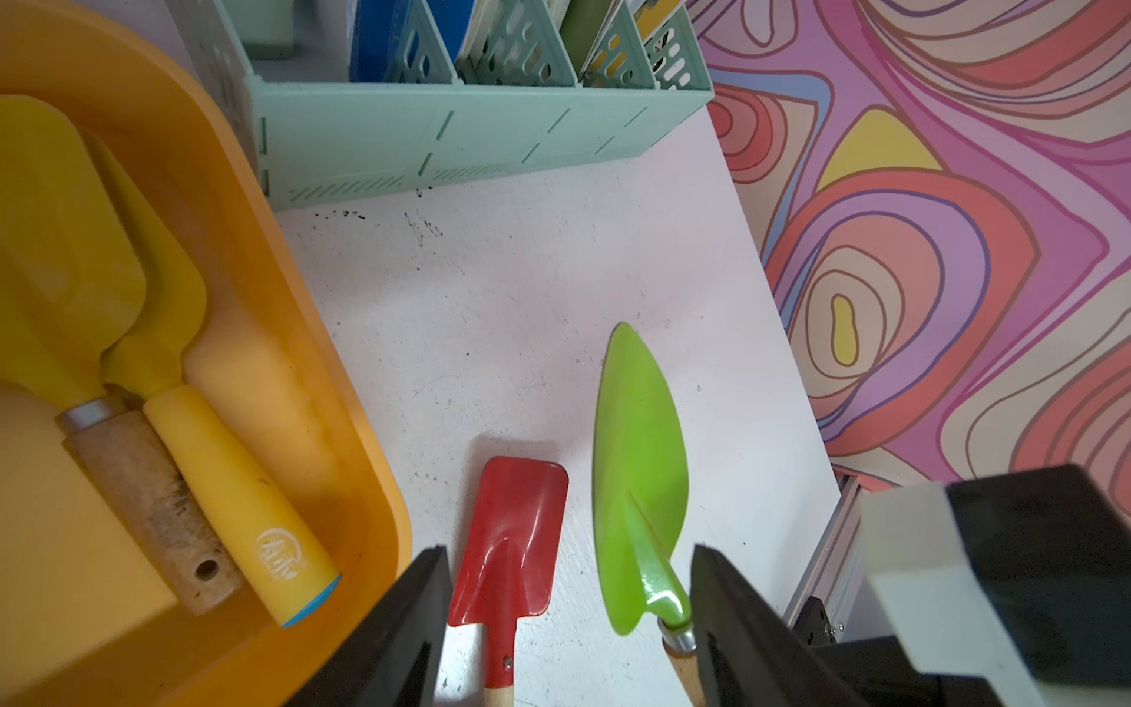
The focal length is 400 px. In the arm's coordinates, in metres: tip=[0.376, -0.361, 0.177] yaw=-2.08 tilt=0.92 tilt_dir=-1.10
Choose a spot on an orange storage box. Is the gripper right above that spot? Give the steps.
Orange storage box: at (100, 641)
Where the gripper would land: (398, 507)
Gap right in the picture ≈ -0.105 m
Gap up in the picture ≈ -0.038 m
Picture right, in the arm's axes = (cos(yaw), sin(yaw)) = (cos(-2.08), sin(-2.08)) = (-0.487, -0.873)
Picture up, in the arm's axes = (-sin(yaw), cos(yaw)) = (0.873, -0.487)
Move = gap right × picture right + gap up × picture up = -0.105 × (-0.487, -0.873) + (-0.038) × (0.873, -0.487) = (0.018, 0.110) m
New position = tip + move = (0.376, -0.361) + (0.018, 0.110) = (0.394, -0.251) m
Distance to move = √(0.018² + 0.110²) = 0.111 m
Lined up (within 0.02 m)? 0.111 ≥ 0.02, so no
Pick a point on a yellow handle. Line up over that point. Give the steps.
Yellow handle: at (277, 551)
Where the gripper would land: (398, 507)
Gap right in the picture ≈ -0.054 m
Gap up in the picture ≈ -0.008 m
Picture right, in the arm's axes = (cos(yaw), sin(yaw)) = (cos(-2.08), sin(-2.08)) = (-0.487, -0.873)
Picture up, in the arm's axes = (-sin(yaw), cos(yaw)) = (0.873, -0.487)
Move = gap right × picture right + gap up × picture up = -0.054 × (-0.487, -0.873) + (-0.008) × (0.873, -0.487) = (0.019, 0.051) m
New position = tip + move = (0.376, -0.361) + (0.019, 0.051) = (0.395, -0.310) m
Distance to move = √(0.019² + 0.051²) = 0.054 m
Already lined up (within 0.02 m)? 0.054 ≥ 0.02, so no
